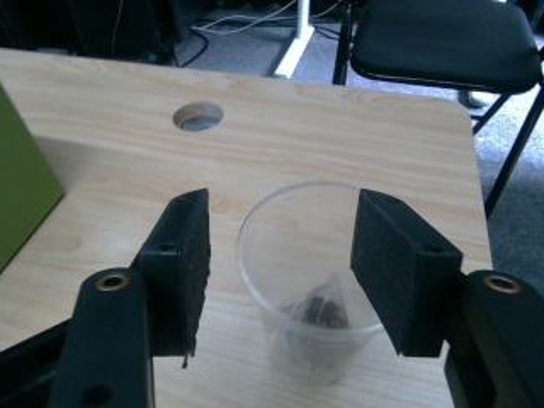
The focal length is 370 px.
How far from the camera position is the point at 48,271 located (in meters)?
0.242

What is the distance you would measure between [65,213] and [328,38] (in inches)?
67.03

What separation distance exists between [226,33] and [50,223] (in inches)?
70.07

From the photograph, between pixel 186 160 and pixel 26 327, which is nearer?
pixel 26 327

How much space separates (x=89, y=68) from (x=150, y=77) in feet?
0.282

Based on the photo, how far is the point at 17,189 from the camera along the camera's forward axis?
9.48 inches

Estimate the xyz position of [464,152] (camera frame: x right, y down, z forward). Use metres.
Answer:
(0.162, -0.044, 0.322)

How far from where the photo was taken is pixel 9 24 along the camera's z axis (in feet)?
4.056

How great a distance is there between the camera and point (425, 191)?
291 mm

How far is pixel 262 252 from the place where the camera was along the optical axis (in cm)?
15.5

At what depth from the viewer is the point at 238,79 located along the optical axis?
0.405m

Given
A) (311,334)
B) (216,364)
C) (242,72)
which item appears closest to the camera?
(311,334)

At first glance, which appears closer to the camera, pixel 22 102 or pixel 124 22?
pixel 22 102

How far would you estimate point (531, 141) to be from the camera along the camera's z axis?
1.277m

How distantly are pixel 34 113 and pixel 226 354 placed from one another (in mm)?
330

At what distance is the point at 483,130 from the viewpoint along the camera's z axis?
1.311 meters

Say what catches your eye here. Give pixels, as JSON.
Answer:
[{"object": "clear plastic cup", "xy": [311, 339]}]

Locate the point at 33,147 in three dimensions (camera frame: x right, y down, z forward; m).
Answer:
(-0.168, -0.040, 0.248)
